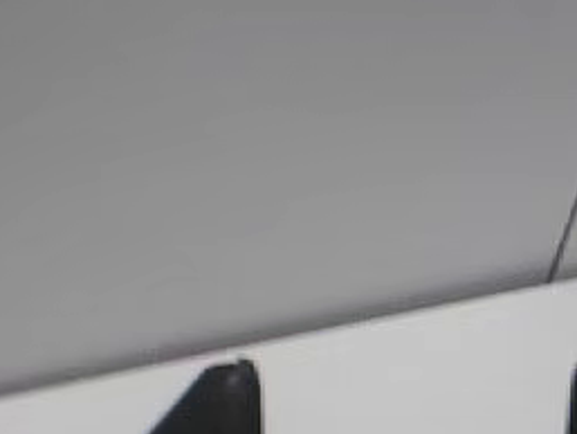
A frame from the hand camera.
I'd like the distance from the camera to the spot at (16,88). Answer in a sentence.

The depth of the spot at (16,88) is 30.4 centimeters.

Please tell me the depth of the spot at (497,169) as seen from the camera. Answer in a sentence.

The depth of the spot at (497,169) is 39.5 centimeters.

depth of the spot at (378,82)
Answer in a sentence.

The spot at (378,82) is at a depth of 34.7 centimeters.

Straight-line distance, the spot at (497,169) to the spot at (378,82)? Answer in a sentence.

Taking depth into account, the spot at (497,169) and the spot at (378,82) are 7.2 centimeters apart.

